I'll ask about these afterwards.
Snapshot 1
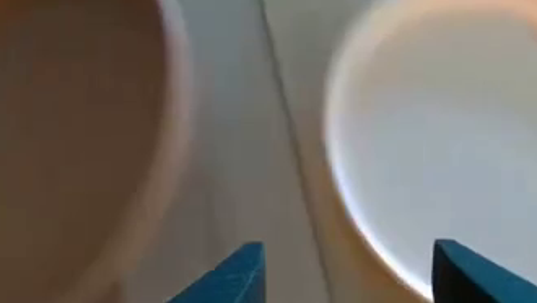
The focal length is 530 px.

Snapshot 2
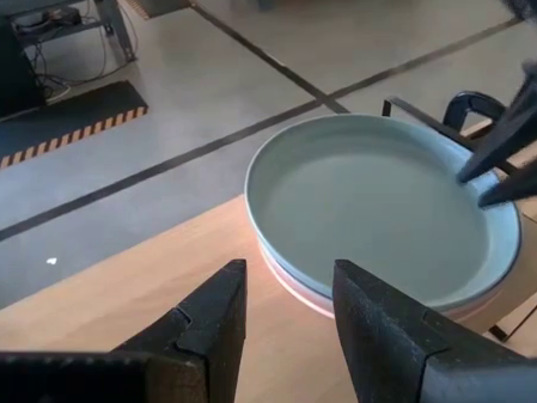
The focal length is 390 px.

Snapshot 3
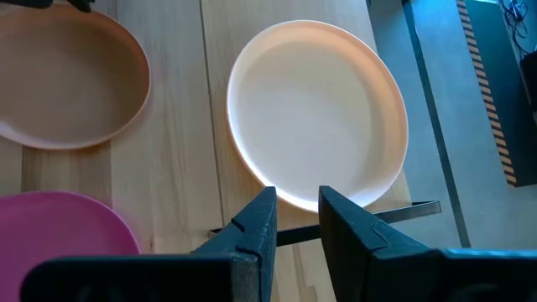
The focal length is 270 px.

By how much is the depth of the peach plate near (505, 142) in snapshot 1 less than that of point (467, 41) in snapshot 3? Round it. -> 175 centimeters
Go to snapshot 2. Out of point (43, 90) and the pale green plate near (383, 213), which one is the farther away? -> point (43, 90)
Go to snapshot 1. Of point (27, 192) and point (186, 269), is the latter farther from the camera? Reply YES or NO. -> YES
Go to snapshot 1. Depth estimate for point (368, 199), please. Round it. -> 25 centimeters
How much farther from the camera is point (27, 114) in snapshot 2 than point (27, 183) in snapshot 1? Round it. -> 216 centimeters
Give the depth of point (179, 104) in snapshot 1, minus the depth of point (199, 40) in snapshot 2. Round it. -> -278 centimeters
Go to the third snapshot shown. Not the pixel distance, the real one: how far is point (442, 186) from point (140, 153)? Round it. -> 179 centimeters
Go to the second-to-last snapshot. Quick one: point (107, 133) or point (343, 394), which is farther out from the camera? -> point (107, 133)
